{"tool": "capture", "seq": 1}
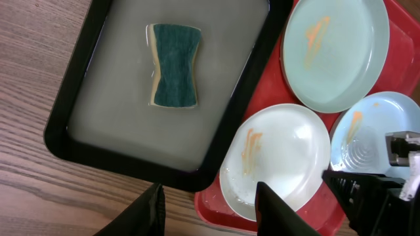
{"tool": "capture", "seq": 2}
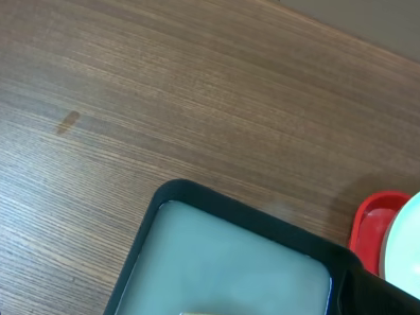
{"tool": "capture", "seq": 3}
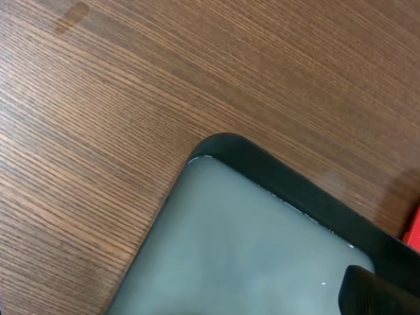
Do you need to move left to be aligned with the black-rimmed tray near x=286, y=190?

no

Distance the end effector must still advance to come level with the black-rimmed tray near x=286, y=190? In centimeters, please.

It's 13 cm.

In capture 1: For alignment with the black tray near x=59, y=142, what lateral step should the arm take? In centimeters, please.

About 16 cm left.

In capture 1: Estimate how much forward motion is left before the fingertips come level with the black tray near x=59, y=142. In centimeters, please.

Estimated 12 cm.

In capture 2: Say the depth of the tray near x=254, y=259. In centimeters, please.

It's roughly 31 cm from the lens.

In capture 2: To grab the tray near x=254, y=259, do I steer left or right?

Right, as far as I can tell.

